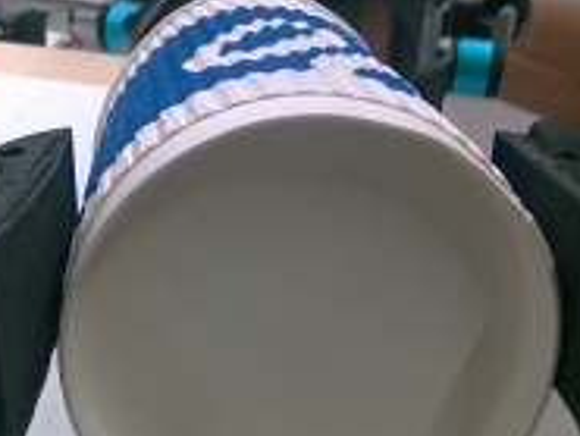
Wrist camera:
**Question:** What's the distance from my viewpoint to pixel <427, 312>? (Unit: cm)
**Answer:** 8.2 cm

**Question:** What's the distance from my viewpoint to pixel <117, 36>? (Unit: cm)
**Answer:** 19.8 cm

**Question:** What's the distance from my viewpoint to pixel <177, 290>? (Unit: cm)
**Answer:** 7.9 cm

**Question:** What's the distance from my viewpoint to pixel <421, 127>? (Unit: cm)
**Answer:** 7.3 cm

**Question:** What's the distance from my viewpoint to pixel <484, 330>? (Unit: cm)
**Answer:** 8.2 cm

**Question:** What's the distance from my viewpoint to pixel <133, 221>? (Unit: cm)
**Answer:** 7.6 cm

